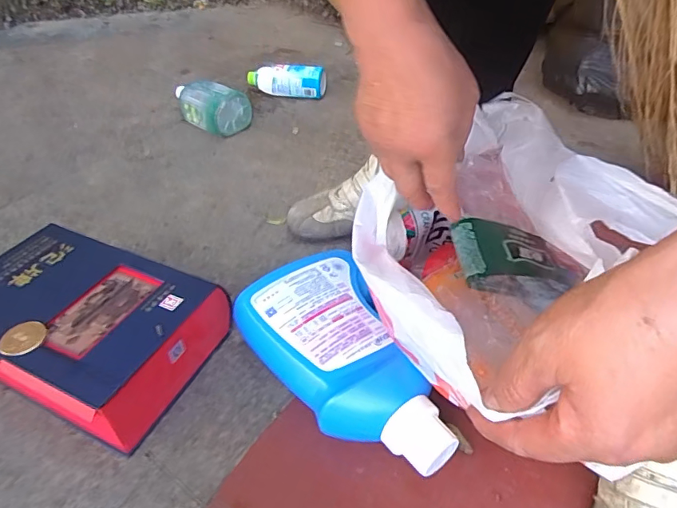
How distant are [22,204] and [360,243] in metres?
0.728

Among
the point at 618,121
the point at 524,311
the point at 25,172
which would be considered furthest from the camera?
the point at 618,121

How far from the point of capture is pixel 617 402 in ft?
0.605

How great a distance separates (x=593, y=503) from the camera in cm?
44.7

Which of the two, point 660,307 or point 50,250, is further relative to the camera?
point 50,250

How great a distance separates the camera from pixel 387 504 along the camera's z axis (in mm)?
457

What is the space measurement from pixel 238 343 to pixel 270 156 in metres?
0.468

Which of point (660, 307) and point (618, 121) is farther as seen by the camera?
point (618, 121)

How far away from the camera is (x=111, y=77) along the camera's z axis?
1289 mm

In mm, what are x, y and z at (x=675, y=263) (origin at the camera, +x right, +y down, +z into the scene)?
(123, 4, 179)

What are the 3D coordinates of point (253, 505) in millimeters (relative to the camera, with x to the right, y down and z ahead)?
(-83, 242, 454)

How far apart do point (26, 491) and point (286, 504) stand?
0.855ft

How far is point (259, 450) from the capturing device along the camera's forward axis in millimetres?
495

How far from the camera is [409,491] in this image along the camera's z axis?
0.464m

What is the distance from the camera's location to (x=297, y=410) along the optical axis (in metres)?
0.525

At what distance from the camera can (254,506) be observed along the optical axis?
45.4 cm

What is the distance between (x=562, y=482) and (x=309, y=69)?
96.6 cm

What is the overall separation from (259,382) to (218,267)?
215mm

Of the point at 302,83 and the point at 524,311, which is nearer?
the point at 524,311

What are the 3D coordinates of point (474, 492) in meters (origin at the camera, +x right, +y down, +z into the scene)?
(0.130, 0.229, 0.461)

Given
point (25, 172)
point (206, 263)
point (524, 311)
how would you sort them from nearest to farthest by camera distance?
point (524, 311) < point (206, 263) < point (25, 172)

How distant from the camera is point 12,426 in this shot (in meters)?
0.514

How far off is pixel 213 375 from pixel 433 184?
0.367 metres
